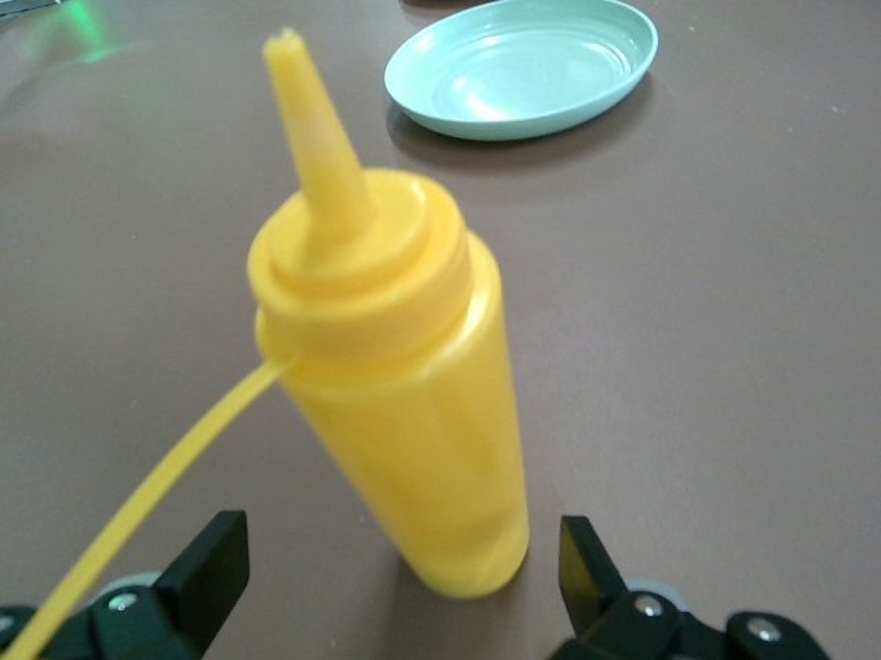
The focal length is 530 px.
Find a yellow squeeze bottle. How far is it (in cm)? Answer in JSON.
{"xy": [377, 292], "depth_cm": 7.8}
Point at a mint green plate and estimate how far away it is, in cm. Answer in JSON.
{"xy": [505, 69], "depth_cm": 41.7}
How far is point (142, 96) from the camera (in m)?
0.532
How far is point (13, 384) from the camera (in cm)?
30.3
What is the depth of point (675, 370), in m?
0.231
